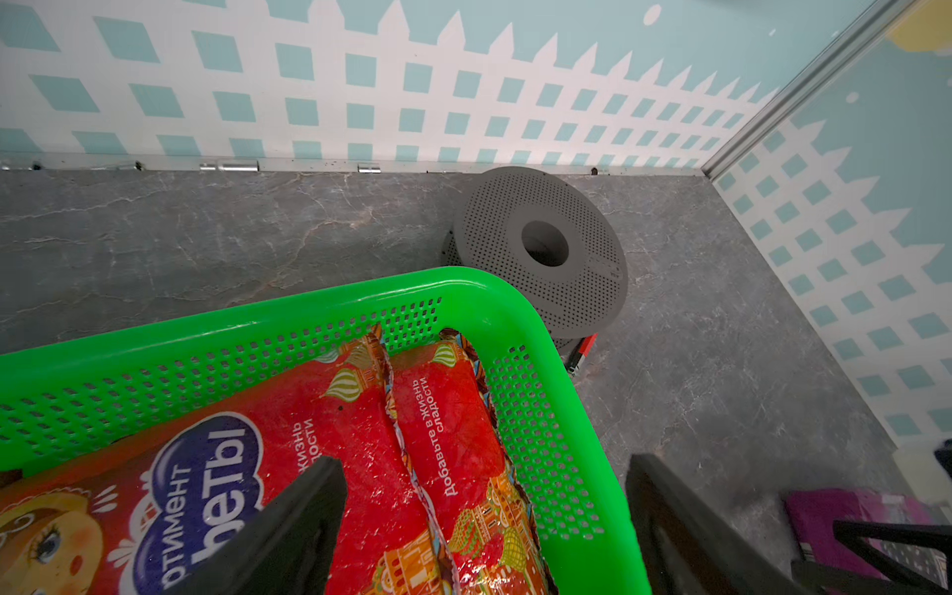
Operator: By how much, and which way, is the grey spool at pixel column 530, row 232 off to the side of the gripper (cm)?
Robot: Right: 5.5 centimetres.
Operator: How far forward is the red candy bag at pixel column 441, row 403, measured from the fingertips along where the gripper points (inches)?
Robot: 4.9 inches.
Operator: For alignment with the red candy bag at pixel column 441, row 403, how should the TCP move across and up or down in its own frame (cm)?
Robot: Left: 2.9 centimetres / down: 9.8 centimetres.
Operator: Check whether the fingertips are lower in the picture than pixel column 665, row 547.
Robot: No.
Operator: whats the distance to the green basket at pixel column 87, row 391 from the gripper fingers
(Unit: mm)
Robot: 223 millimetres.
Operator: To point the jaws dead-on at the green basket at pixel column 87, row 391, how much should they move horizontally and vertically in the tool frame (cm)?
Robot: Left: 20.8 centimetres / down: 3.7 centimetres.
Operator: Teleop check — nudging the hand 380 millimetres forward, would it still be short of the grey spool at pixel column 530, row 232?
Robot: No.
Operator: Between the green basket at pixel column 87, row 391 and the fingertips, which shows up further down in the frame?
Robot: The fingertips.
